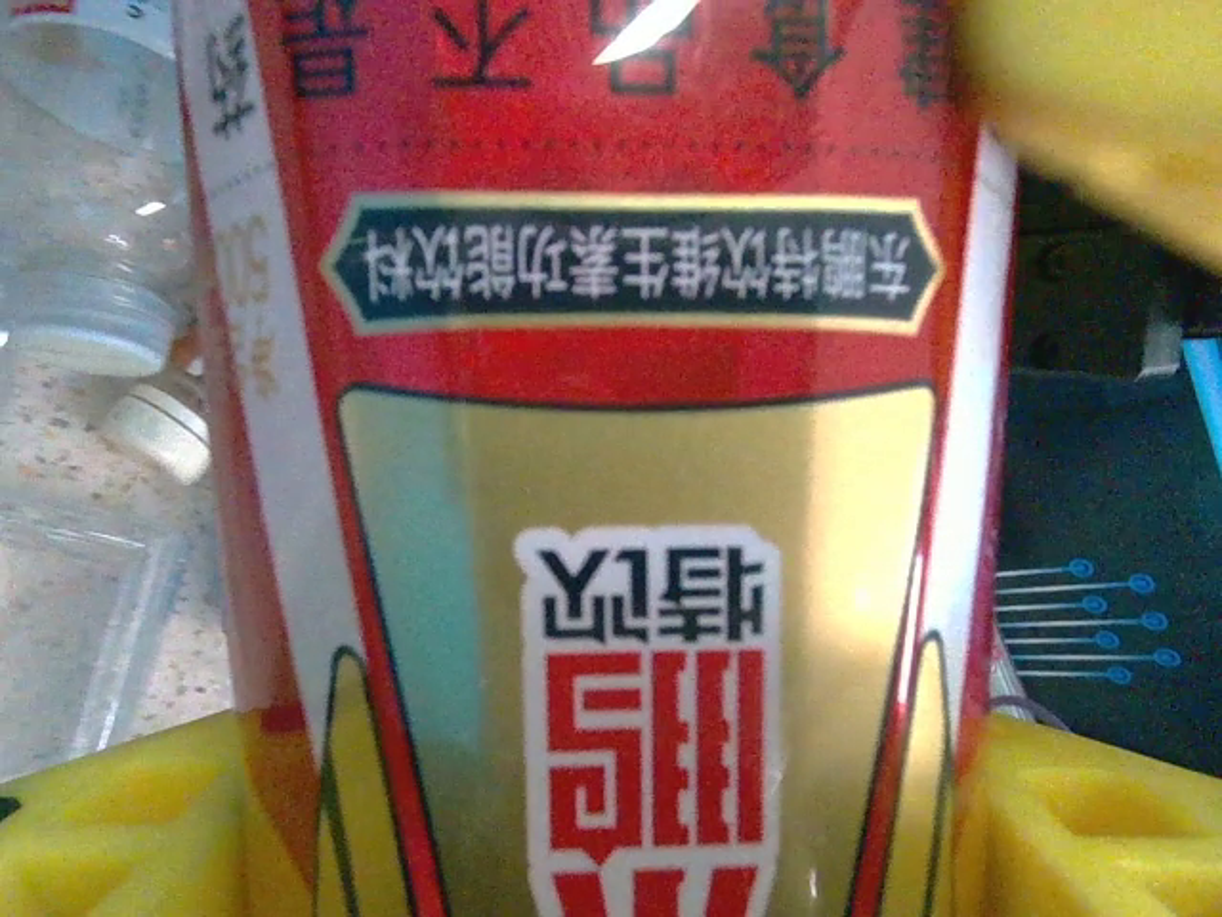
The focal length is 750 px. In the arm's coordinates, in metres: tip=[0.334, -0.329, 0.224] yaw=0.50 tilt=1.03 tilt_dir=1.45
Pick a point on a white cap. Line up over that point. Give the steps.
White cap: at (149, 425)
Going straight down, the gripper lands at: (172, 698)
Offset right in the image ≈ -0.026 m
Offset up in the image ≈ 0.079 m
Image right, in the arm's axes = (cos(yaw), sin(yaw)) = (cos(0.50), sin(0.50)) = (0.878, 0.479)
Image up, in the arm's axes = (-sin(yaw), cos(yaw)) = (-0.479, 0.878)
Move = offset right * image right + offset up * image up = -0.026 * (0.878, 0.479) + 0.079 * (-0.479, 0.878) = (-0.061, 0.057) m
Target = tip + move = (0.334, -0.329) + (-0.061, 0.057) = (0.273, -0.272) m
Distance to move = sqrt((-0.061)^2 + 0.057^2) = 0.083 m
Lined up to begin with (within 0.02 m)? 0.083 >= 0.02, so no
